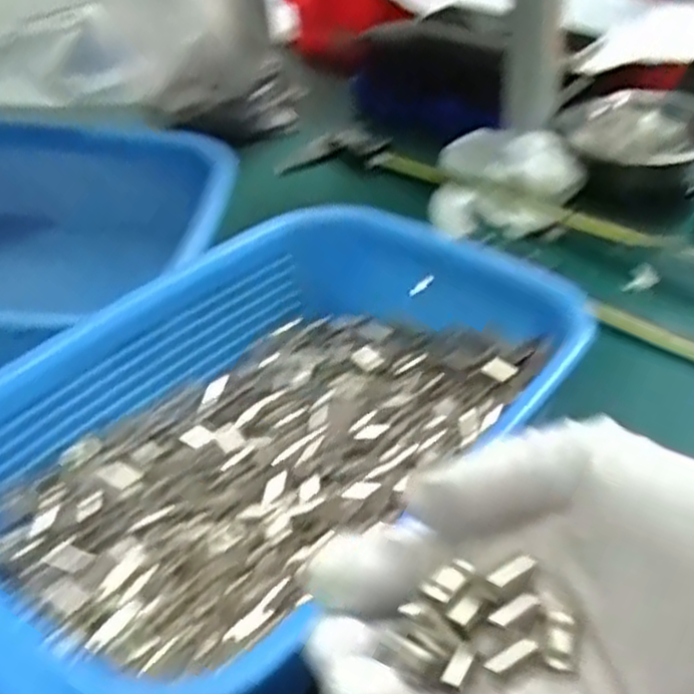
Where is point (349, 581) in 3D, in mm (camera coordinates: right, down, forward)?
(1, 61, 206)

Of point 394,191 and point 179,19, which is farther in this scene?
point 179,19

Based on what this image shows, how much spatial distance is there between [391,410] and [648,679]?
240 millimetres

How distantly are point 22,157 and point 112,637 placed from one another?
41.8 cm

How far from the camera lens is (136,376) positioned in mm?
433

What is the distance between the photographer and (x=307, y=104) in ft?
2.858

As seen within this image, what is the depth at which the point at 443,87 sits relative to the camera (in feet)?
2.366

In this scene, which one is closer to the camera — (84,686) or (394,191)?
(84,686)

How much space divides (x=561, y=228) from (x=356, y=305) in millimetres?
190

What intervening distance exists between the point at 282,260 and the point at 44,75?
612 mm

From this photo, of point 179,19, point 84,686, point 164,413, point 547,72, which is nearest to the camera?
point 84,686

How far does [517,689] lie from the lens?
0.673 ft

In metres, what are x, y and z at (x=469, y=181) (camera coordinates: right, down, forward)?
(0.100, -0.134, 0.651)

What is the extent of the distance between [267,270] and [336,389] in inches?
3.67

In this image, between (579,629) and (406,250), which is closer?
(579,629)

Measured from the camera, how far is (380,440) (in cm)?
38.6

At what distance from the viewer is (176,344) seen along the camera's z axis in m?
0.454

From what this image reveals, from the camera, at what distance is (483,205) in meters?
0.626

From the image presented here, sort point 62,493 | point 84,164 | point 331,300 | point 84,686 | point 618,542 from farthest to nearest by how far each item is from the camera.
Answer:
point 84,164, point 331,300, point 62,493, point 84,686, point 618,542

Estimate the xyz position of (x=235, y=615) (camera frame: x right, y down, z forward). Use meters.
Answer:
(-0.043, 0.104, 0.306)

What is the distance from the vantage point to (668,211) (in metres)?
0.628

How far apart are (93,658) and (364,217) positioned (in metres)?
0.281

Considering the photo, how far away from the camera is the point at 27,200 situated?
24.19 inches
